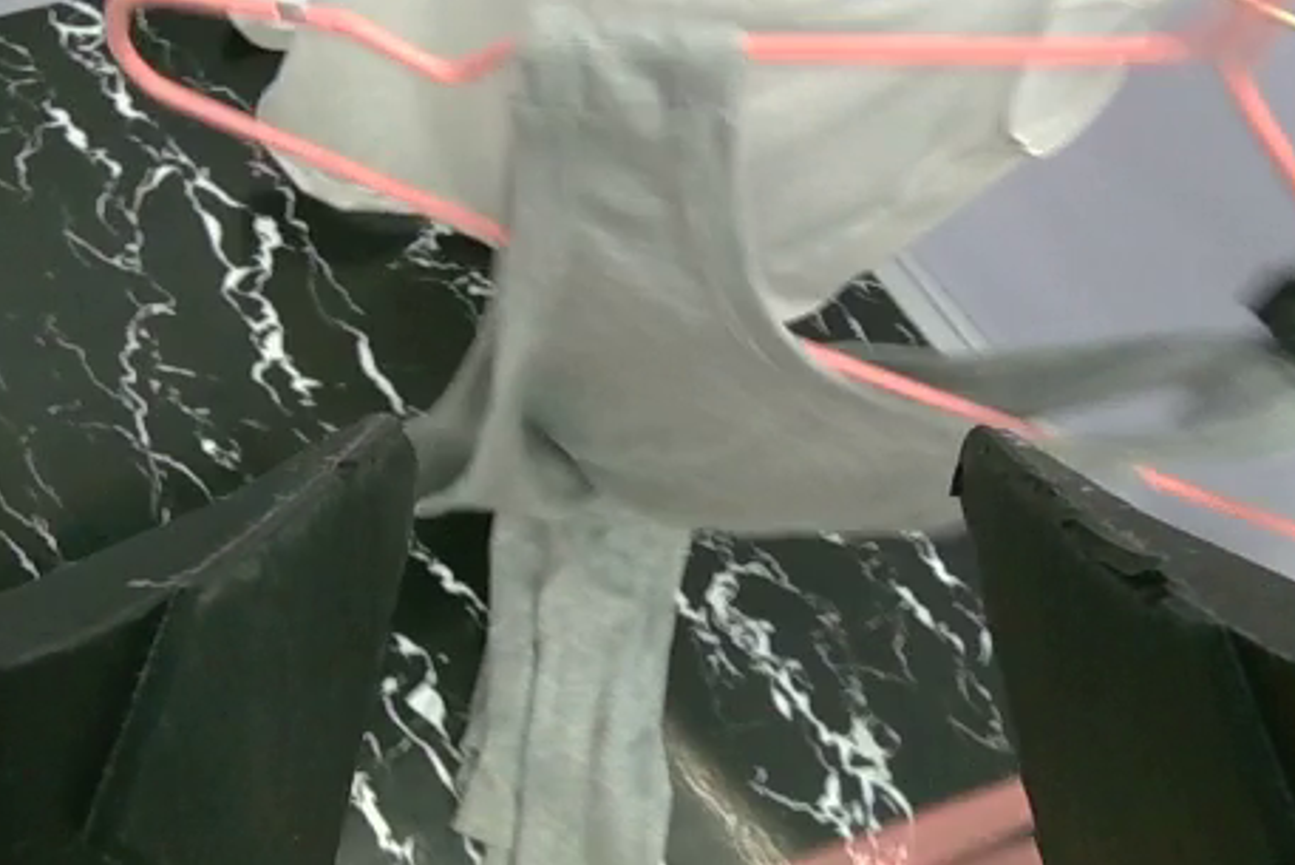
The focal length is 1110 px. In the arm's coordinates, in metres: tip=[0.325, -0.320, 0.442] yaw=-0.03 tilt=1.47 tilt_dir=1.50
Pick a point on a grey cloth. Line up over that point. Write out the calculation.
Grey cloth: at (630, 406)
Spot straight below the gripper: (291, 856)
Error right in the image ~ 0.043 m
Error up in the image ~ 0.088 m
Image right, in the arm's axes = (cos(yaw), sin(yaw)) = (cos(-0.03), sin(-0.03)) = (1.000, -0.030)
Image up, in the arm's axes = (-sin(yaw), cos(yaw)) = (0.030, 1.000)
Move = error right * image right + error up * image up = 0.043 * (1.000, -0.030) + 0.088 * (0.030, 1.000) = (0.046, 0.087) m
Target = tip + move = (0.325, -0.320) + (0.046, 0.087) = (0.371, -0.233) m
Distance to move = sqrt(0.046**2 + 0.087**2) = 0.098 m
Lined up to begin with (within 0.02 m)? 0.098 >= 0.02, so no
